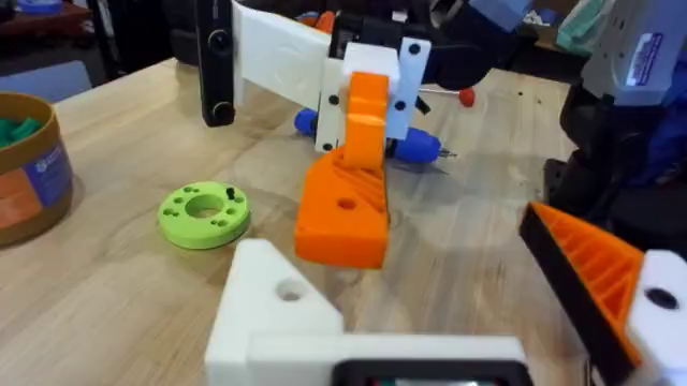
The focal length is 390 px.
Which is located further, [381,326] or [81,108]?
[81,108]

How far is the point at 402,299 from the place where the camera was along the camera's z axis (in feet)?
1.148

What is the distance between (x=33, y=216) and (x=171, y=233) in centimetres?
12.3

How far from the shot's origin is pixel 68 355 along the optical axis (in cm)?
28.4

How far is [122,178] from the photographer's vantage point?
0.453 meters

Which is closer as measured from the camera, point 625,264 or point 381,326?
point 625,264

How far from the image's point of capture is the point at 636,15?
0.329 m

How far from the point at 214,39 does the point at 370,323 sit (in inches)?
10.38

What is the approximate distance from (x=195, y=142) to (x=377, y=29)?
14.07 inches

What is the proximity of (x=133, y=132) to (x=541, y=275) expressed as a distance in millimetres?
532

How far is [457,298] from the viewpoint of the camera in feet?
1.170

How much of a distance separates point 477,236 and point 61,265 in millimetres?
406

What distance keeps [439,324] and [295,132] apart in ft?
1.151

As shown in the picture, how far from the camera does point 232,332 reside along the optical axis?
0.126 meters

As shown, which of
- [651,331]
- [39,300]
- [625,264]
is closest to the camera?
[651,331]

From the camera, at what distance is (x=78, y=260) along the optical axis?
1.159 feet

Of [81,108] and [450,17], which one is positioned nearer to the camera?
[450,17]

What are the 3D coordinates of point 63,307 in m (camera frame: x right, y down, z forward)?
(-0.223, 0.089, 0.315)

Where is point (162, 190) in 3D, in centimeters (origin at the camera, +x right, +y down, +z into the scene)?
(-20.1, -0.7, 44.3)

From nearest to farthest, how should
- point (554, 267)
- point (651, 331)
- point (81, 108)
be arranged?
point (651, 331), point (554, 267), point (81, 108)

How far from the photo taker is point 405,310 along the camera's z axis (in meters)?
0.342

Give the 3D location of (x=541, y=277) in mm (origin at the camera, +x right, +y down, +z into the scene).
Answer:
(199, 80, 387)

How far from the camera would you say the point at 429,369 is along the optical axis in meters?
0.107
